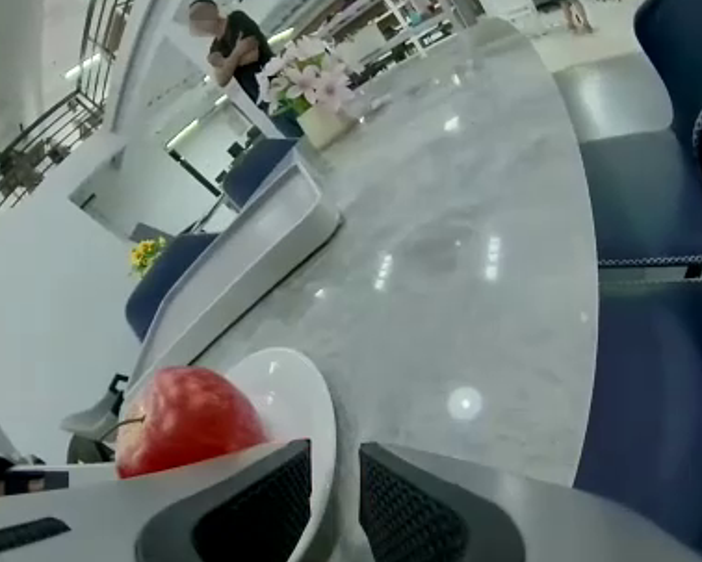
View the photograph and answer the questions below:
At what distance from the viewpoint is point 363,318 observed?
0.17m

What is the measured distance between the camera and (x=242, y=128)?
579.4 centimetres

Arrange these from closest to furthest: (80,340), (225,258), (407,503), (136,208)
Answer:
(407,503) < (225,258) < (80,340) < (136,208)

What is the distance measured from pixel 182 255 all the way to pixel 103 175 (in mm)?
5049

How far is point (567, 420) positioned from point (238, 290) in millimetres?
260

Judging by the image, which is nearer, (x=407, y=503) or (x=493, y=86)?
(x=407, y=503)

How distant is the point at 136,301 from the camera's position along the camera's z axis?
22.80 inches

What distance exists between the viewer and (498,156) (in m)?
0.19

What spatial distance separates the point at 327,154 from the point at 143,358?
46.3 centimetres

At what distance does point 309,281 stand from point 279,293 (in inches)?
1.49

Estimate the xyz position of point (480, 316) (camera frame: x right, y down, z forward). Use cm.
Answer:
(6.0, 1.6, 12.3)

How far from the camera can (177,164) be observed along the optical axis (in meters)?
4.77

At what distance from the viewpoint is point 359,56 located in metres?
2.08

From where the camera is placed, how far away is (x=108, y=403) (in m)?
1.12

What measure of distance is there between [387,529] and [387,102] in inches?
22.77

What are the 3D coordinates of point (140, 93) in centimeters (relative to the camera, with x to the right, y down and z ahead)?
(-274.4, -258.9, 284.7)

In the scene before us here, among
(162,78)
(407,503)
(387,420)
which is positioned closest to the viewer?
(407,503)

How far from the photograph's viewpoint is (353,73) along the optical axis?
44.4 cm

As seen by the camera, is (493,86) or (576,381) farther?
(493,86)

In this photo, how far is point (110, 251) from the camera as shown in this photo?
7.158 feet

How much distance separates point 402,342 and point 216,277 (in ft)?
1.10

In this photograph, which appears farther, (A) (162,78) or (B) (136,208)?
(B) (136,208)

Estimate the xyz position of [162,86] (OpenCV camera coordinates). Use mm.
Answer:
(-2823, -3085, 3379)
